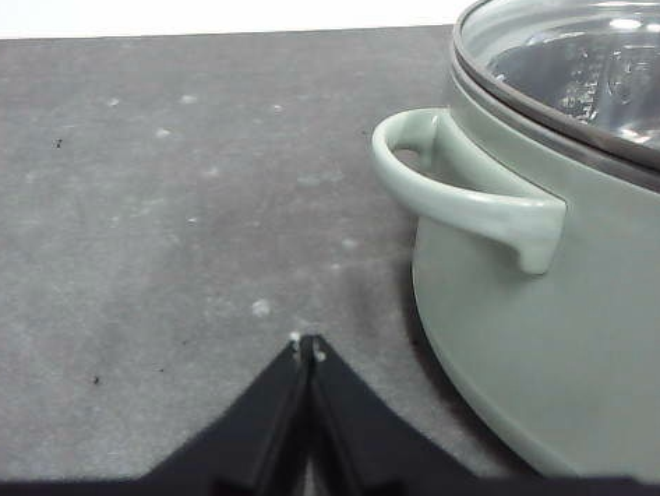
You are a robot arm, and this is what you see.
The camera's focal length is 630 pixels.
| camera-to-point at x=300, y=424 distance | 111 mm |
| est. distance the point at x=43, y=477 to the steamer at x=590, y=312 | 205 mm |
| the lid camera range | 323 mm |
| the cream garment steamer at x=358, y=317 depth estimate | Cream garment steamer not found |
